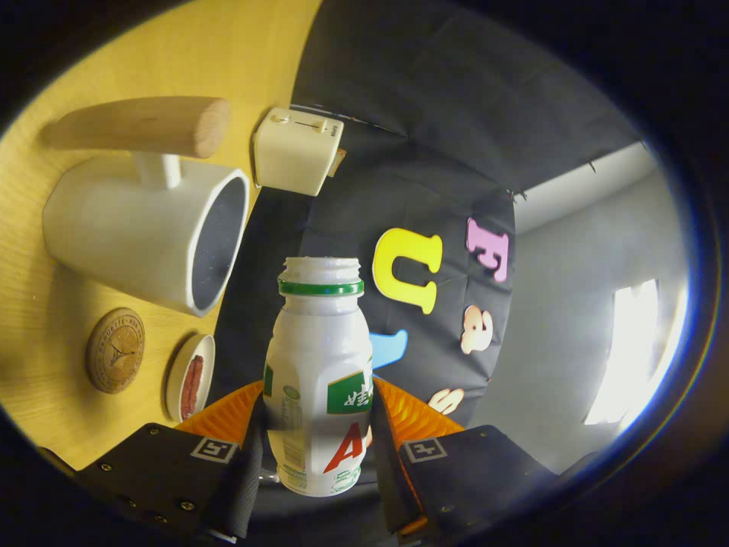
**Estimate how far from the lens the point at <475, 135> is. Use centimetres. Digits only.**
93.3

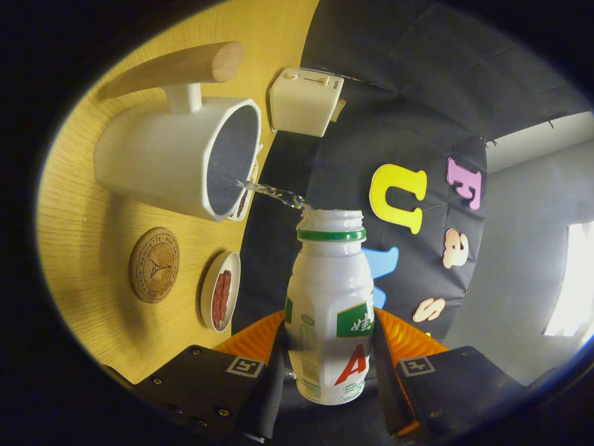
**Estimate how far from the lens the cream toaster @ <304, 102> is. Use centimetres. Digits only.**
37.9

